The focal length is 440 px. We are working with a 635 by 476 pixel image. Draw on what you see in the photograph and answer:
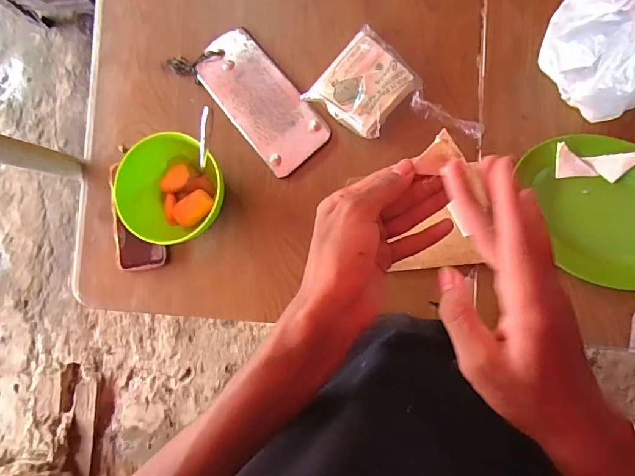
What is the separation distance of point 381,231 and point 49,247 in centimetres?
153.9

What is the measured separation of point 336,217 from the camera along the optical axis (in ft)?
0.95

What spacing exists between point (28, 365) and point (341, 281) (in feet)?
5.43

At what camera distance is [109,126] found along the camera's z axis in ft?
2.33

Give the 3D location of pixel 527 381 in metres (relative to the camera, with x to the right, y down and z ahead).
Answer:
(0.115, 0.078, 0.242)

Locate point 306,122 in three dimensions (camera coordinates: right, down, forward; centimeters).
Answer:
(-1.7, -17.2, 65.9)

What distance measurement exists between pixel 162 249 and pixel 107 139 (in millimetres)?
205

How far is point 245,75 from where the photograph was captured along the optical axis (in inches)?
26.57

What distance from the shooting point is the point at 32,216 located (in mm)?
1541

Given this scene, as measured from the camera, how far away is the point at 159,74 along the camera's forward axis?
0.70m

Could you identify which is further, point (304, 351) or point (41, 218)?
point (41, 218)

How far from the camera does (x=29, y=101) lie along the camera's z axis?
1.58m

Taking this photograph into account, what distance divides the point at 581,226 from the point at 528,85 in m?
0.20

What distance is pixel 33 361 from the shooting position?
4.997 ft

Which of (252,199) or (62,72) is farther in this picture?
(62,72)

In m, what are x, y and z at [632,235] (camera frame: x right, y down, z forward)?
(0.406, -0.003, 0.571)

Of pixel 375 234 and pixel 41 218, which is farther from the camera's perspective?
pixel 41 218

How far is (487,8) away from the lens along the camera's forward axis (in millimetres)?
626

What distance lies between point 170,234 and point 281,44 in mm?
332

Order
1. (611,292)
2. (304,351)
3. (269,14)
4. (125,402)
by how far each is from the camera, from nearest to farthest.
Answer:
(304,351)
(611,292)
(269,14)
(125,402)

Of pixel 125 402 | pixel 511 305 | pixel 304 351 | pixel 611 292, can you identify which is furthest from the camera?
pixel 125 402

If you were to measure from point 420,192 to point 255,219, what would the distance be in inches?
14.75

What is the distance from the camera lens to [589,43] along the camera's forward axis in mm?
521
